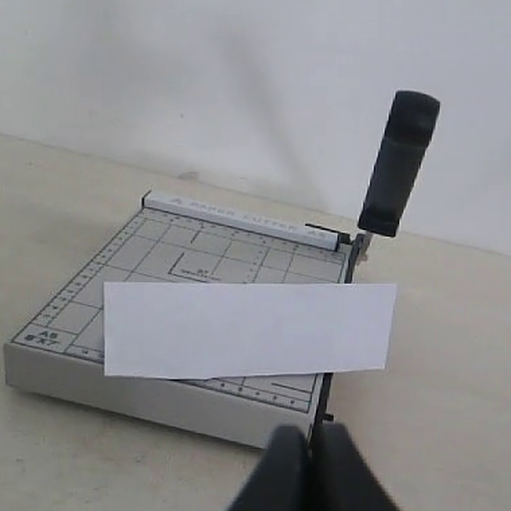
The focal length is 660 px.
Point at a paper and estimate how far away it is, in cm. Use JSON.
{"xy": [168, 330], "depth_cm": 40.3}
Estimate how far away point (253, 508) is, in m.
0.086
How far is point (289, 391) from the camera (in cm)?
37.6
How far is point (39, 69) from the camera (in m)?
0.674
